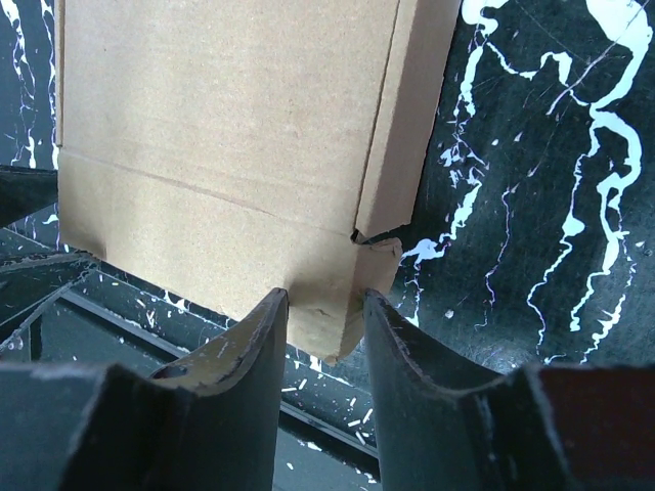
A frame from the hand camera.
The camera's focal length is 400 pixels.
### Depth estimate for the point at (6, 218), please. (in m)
I'd say 0.222 m.

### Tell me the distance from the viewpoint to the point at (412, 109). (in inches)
5.4 in or so.

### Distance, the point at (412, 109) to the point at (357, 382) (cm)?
13.6 cm

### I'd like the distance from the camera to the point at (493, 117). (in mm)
I'd estimate 156 mm.

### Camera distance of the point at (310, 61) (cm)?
Roughly 13.2 cm from the viewpoint.

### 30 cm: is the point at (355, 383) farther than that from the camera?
Nope.

